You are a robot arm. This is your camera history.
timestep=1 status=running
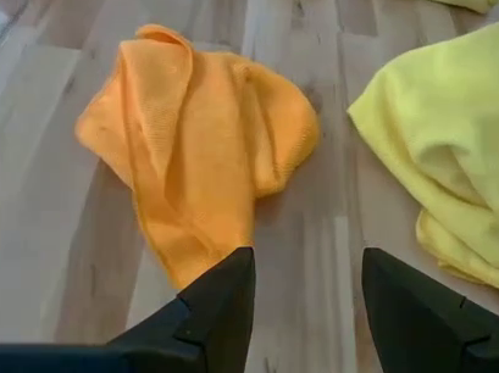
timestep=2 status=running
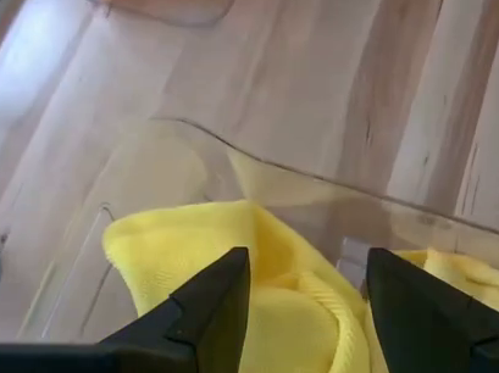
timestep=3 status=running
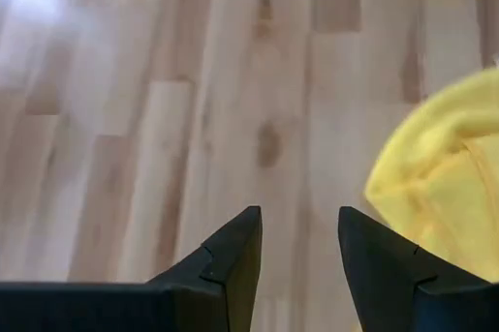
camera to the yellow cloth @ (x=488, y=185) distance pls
Judging by eye, the yellow cloth @ (x=488, y=185) is 17.7 centimetres from the camera.

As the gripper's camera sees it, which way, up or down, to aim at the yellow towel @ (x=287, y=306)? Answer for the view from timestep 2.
To point right at the yellow towel @ (x=287, y=306), the image-frame shift for the gripper is down.

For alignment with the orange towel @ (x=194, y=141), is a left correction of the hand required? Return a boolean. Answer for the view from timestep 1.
true

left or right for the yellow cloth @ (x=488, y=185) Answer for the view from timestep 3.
Measured against the claw, the yellow cloth @ (x=488, y=185) lies right.

